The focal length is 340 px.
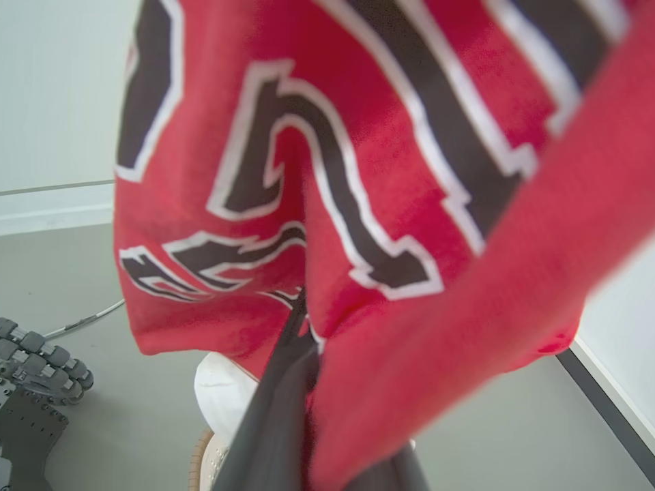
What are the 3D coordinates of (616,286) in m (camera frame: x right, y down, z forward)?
(0.509, 0.071, 0.565)

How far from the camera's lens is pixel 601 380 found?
1.955 ft

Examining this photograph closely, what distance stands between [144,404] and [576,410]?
0.72 metres

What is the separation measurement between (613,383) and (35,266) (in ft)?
3.39

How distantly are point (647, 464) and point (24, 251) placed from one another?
1.13m

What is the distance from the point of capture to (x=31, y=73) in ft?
1.71

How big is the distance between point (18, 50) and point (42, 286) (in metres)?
0.36

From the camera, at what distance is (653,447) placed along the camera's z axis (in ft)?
1.66

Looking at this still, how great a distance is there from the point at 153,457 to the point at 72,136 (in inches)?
21.30

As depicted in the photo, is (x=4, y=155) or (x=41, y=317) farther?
(x=4, y=155)

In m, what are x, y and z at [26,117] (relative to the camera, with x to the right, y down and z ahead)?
(-0.490, -0.209, 0.542)

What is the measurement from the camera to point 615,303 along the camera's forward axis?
1.879 feet

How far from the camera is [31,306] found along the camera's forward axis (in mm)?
473

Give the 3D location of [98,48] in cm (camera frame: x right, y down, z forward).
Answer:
(-35.8, -30.8, 53.2)

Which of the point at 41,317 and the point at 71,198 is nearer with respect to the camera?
the point at 41,317

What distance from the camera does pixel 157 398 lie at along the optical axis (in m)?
0.40

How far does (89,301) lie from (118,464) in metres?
0.26

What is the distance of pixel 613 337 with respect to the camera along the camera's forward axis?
57.8cm

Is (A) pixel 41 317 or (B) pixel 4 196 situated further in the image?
(B) pixel 4 196

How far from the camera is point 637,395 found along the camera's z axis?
539mm

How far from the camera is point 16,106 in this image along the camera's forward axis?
0.53 meters
